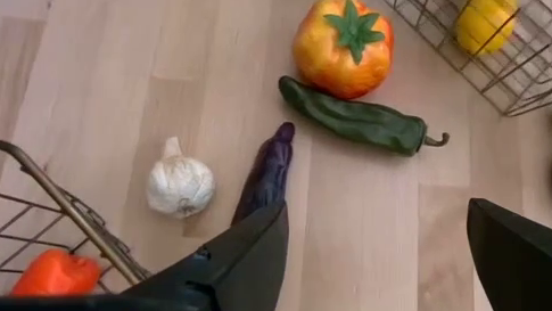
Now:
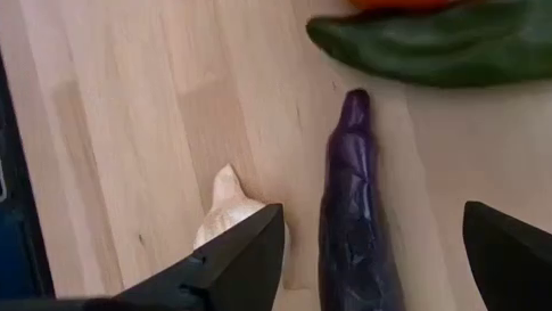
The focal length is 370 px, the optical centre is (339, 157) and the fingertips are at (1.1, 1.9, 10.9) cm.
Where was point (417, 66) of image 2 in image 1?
[330, 121]
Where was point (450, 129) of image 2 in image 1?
[330, 159]
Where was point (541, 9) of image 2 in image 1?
[389, 119]
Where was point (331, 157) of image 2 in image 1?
[266, 151]
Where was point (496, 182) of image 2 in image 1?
[344, 189]
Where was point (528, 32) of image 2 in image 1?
[382, 126]
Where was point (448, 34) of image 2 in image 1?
[349, 113]
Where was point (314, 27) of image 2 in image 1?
[285, 81]
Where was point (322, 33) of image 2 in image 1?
[288, 86]
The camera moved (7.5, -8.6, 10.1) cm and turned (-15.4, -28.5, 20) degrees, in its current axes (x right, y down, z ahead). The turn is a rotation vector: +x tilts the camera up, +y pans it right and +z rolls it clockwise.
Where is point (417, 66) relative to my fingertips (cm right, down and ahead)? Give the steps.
Same point in image 1: (330, 121)
Lens distortion: small
Corrected for the turn = (330, 121) rotated by (15.4, 28.5, -20) degrees = (497, -25)
Parallax in y = -25 - 66 = -91 px
Pixels from centre = -25 - 157 = -182 px
Depth = (focal length * move down - pixels from centre * move ahead) / parallax = (370 * (-8.6) - (-182) * 10.1) / (-91) = (-3182 - (-1838.2)) / (-91) = -1343.8 / (-91) = 14.8 cm
Right of the camera = (x - centre x) * depth / focal length = (417 - 339) * 14.8 / 370 = 3.1 cm
Down from the camera = (y - centre y) * depth / focal length = (66 - 157) * 14.8 / 370 = -3.6 cm
From the fingertips = (right, down, depth) - fingertips = (3.1, -3.6, 14.8) - (1.1, 1.9, 10.9) = (2.0, -5.5, 3.9) cm
Between the fingers? no
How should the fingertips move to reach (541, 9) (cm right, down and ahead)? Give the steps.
Same point in image 1: (389, 119)
Lens distortion: small
Corrected for the turn = (389, 119) rotated by (15.4, 28.5, -20) degrees = (576, -67)
Parallax in y = -67 - 9 = -76 px
Pixels from centre = -67 - 157 = -224 px
Depth = (focal length * move down - pixels from centre * move ahead) / parallax = (370 * (-8.6) - (-224) * 10.1) / (-76) = (-3182 - (-2262.4)) / (-76) = -919.6 / (-76) = 12.1 cm
Right of the camera = (x - centre x) * depth / focal length = (541 - 339) * 12.1 / 370 = 6.6 cm
Down from the camera = (y - centre y) * depth / focal length = (9 - 157) * 12.1 / 370 = -4.8 cm
From the fingertips = (right, down, depth) - fingertips = (6.6, -4.8, 12.1) - (1.1, 1.9, 10.9) = (5.5, -6.7, 1.2) cm
Between the fingers? no
